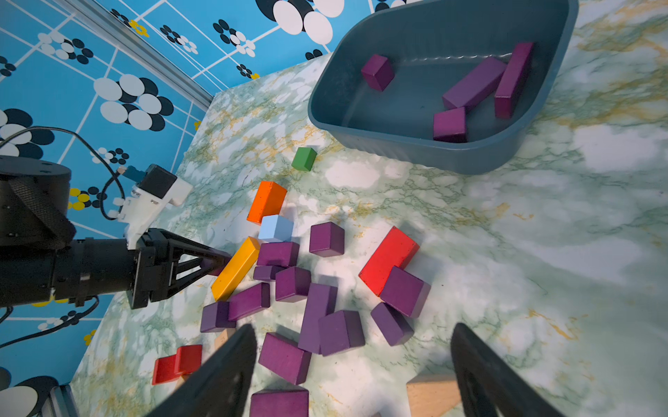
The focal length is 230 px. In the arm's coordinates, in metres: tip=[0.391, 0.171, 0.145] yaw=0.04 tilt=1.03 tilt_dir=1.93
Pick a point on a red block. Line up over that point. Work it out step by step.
Red block: pixel (397, 248)
Where the gripper would land: (419, 338)
Error right in the image ~ -0.007 m
Error up in the image ~ 0.071 m
Image right, in the arm's axes = (cos(yaw), sin(yaw)) = (cos(0.04), sin(0.04)) = (0.999, 0.040)
Image up, in the arm's axes = (-sin(yaw), cos(yaw)) = (-0.040, 0.999)
Move = error right * image right + error up * image up = -0.007 * (0.999, 0.040) + 0.071 * (-0.040, 0.999) = (-0.010, 0.071) m
Target = tip + move = (0.391, 0.171) + (-0.010, 0.071) = (0.381, 0.242) m
Length of the move = sqrt((-0.010)**2 + 0.071**2) = 0.072 m
Lined up before moving (within 0.02 m)? 0.072 >= 0.02, so no
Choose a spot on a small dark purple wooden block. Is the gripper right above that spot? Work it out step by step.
Small dark purple wooden block: pixel (321, 301)
Where the gripper would land: (419, 338)
Error right in the image ~ -0.093 m
Error up in the image ~ 0.030 m
Image right, in the arm's axes = (cos(yaw), sin(yaw)) = (cos(0.04), sin(0.04)) = (0.999, 0.040)
Image up, in the arm's axes = (-sin(yaw), cos(yaw)) = (-0.040, 0.999)
Move = error right * image right + error up * image up = -0.093 * (0.999, 0.040) + 0.030 * (-0.040, 0.999) = (-0.094, 0.026) m
Target = tip + move = (0.391, 0.171) + (-0.094, 0.026) = (0.297, 0.197) m
Length of the move = sqrt((-0.094)**2 + 0.026**2) = 0.098 m
Lined up (within 0.02 m)? 0.098 >= 0.02, so no
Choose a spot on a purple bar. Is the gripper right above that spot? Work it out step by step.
Purple bar: pixel (476, 86)
Where the gripper would land: (419, 338)
Error right in the image ~ 0.093 m
Error up in the image ~ 0.215 m
Image right, in the arm's axes = (cos(yaw), sin(yaw)) = (cos(0.04), sin(0.04)) = (0.999, 0.040)
Image up, in the arm's axes = (-sin(yaw), cos(yaw)) = (-0.040, 0.999)
Move = error right * image right + error up * image up = 0.093 * (0.999, 0.040) + 0.215 * (-0.040, 0.999) = (0.084, 0.219) m
Target = tip + move = (0.391, 0.171) + (0.084, 0.219) = (0.475, 0.390) m
Length of the move = sqrt(0.084**2 + 0.219**2) = 0.235 m
Lined up (within 0.02 m)? 0.235 >= 0.02, so no
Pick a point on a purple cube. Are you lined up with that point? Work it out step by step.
Purple cube: pixel (376, 71)
Where the gripper would land: (419, 338)
Error right in the image ~ -0.008 m
Error up in the image ~ 0.289 m
Image right, in the arm's axes = (cos(yaw), sin(yaw)) = (cos(0.04), sin(0.04)) = (0.999, 0.040)
Image up, in the arm's axes = (-sin(yaw), cos(yaw)) = (-0.040, 0.999)
Move = error right * image right + error up * image up = -0.008 * (0.999, 0.040) + 0.289 * (-0.040, 0.999) = (-0.020, 0.288) m
Target = tip + move = (0.391, 0.171) + (-0.020, 0.288) = (0.371, 0.459) m
Length of the move = sqrt((-0.020)**2 + 0.288**2) = 0.289 m
Lined up (within 0.02 m)? 0.289 >= 0.02, so no
